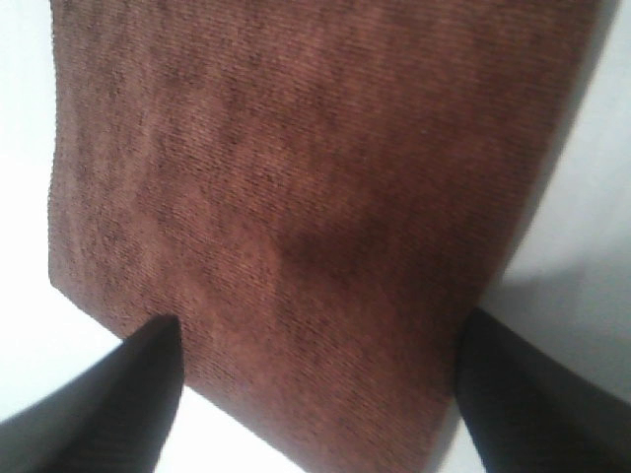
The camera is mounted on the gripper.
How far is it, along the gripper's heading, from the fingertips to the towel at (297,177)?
about 26 millimeters
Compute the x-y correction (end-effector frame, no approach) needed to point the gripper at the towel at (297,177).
left: 5 millimeters and up: 36 millimeters
